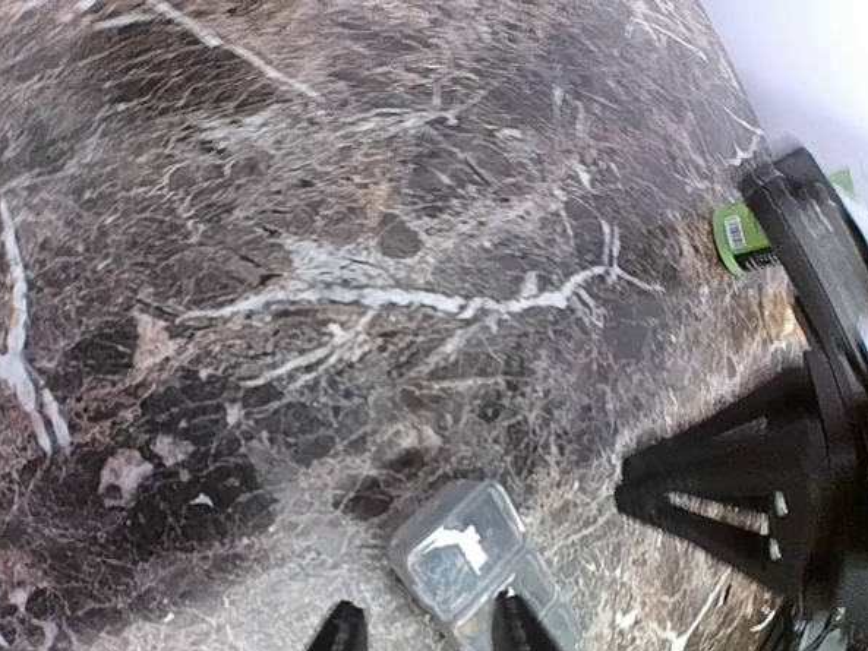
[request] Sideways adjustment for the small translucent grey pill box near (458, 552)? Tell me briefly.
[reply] Around 0.009 m right.
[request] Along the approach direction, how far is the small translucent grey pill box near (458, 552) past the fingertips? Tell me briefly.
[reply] Around 0.040 m to go.
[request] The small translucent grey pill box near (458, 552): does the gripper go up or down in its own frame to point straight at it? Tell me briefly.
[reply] Move down.
